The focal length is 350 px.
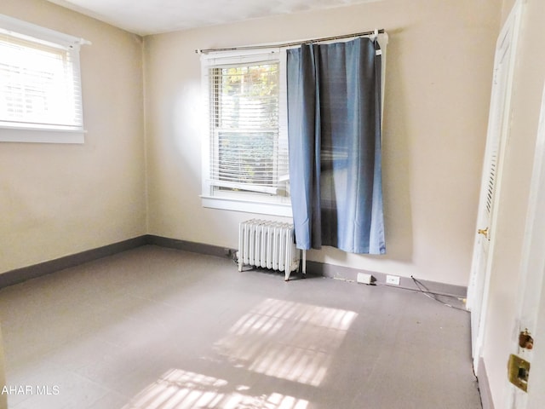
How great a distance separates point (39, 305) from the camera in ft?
9.38

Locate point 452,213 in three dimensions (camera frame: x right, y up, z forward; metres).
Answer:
(1.59, -0.08, 3.11)

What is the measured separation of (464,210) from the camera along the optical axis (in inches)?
120

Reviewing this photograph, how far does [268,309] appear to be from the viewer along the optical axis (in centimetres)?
292

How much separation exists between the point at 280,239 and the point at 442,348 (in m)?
1.69

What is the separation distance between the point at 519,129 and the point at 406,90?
1785 millimetres

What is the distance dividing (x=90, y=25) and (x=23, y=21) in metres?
0.75

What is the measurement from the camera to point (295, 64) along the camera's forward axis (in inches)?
133

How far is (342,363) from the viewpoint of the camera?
2189mm

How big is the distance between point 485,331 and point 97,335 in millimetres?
2461

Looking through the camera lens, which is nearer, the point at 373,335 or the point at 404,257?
the point at 373,335

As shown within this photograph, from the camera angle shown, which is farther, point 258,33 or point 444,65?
point 258,33

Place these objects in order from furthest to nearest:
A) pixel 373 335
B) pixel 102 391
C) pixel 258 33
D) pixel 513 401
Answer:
1. pixel 258 33
2. pixel 373 335
3. pixel 102 391
4. pixel 513 401

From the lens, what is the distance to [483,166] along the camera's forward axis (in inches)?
115

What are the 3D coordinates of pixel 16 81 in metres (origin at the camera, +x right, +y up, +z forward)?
(-2.26, 1.09, 3.11)

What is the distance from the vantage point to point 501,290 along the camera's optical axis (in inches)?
62.2

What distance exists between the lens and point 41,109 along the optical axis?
3.33m

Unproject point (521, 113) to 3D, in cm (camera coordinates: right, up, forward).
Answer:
(107, 39, 151)

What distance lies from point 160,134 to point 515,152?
3.87m

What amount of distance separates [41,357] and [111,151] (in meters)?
2.54

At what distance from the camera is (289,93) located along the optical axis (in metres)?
3.42

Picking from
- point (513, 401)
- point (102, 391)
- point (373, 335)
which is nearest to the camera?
point (513, 401)

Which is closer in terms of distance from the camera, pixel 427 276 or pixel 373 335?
pixel 373 335
